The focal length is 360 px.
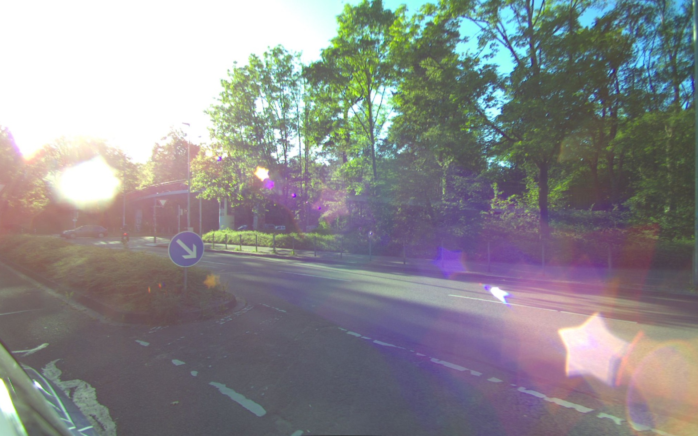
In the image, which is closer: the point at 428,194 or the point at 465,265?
the point at 465,265

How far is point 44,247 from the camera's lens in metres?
12.6

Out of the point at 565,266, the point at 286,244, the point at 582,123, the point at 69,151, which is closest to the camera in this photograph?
the point at 582,123

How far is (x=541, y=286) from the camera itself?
8935mm

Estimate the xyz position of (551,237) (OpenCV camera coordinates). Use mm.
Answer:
(8469, 806, 14779)

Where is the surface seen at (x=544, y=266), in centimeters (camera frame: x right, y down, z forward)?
(685, 166, 1241)

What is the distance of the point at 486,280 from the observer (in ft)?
32.9

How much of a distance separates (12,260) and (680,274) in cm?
2185

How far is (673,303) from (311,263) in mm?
10937

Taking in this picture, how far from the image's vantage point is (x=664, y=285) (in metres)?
8.63

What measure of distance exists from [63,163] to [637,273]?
63.4m

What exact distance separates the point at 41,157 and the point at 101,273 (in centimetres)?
5103

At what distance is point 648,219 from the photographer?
44.7ft

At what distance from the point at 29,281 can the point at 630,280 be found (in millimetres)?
15534

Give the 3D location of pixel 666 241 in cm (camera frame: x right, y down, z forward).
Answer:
(1062, 80, 1192)

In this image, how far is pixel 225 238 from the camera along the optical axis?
2747 cm

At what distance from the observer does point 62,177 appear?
4967 cm

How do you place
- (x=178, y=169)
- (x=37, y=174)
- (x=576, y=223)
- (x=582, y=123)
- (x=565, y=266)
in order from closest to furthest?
(x=582, y=123)
(x=565, y=266)
(x=576, y=223)
(x=37, y=174)
(x=178, y=169)

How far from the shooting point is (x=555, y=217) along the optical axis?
16.5 metres

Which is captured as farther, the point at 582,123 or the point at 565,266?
the point at 565,266

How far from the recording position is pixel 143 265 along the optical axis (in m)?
6.53

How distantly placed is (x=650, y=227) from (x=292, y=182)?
2097 cm
